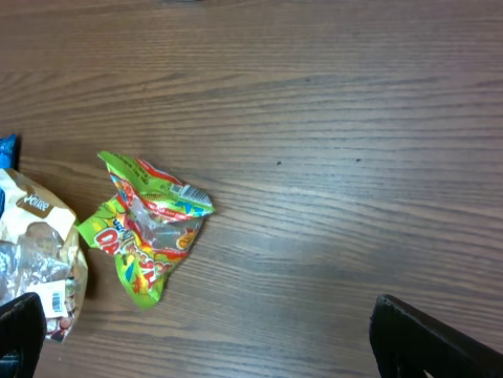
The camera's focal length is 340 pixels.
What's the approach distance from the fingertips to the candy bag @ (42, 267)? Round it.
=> ~24 cm
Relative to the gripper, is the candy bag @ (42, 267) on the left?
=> yep
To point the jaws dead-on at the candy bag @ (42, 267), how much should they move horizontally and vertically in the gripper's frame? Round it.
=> 19 cm to the left; 17 cm down
